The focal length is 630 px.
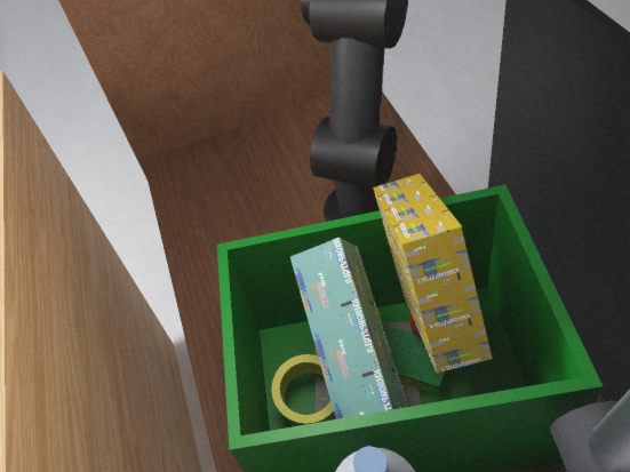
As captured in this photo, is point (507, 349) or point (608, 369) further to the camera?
point (608, 369)

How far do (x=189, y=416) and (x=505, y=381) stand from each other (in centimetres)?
106.8

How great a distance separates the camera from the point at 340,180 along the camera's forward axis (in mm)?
1033

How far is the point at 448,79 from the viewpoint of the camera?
250.8 centimetres

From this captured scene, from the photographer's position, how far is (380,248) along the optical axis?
920 millimetres

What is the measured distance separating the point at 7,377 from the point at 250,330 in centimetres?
35.4

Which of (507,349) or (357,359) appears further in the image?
(507,349)

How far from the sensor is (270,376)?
3.222 feet

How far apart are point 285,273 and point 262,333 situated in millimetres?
152

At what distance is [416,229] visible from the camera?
0.691 metres

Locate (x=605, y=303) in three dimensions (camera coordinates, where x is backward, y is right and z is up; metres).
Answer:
(-1.464, 0.639, -0.151)

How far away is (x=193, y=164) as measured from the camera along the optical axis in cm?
132.9

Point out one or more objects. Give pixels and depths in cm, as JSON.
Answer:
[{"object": "box", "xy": [433, 272], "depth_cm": 68.2}]

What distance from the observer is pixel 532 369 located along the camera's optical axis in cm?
87.8

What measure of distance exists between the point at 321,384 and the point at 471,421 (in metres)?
0.289

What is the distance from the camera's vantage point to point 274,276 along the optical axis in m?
0.933

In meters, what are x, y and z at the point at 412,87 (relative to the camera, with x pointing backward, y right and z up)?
(-2.511, 0.371, 0.575)
